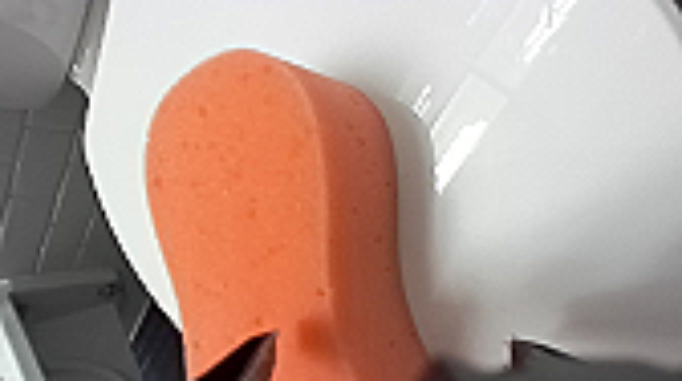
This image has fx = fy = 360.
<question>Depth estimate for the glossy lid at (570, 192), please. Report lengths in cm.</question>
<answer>Roughly 13.2 cm.</answer>
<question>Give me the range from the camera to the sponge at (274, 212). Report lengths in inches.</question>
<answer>Roughly 5.5 in.</answer>
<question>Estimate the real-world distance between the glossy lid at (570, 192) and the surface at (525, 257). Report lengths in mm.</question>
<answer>Roughly 30 mm.</answer>
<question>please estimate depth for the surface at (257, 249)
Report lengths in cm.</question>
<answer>Roughly 14.5 cm.</answer>
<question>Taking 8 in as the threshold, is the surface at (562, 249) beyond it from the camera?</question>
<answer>Nope.</answer>
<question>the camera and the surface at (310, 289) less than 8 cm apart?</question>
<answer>Nope.</answer>
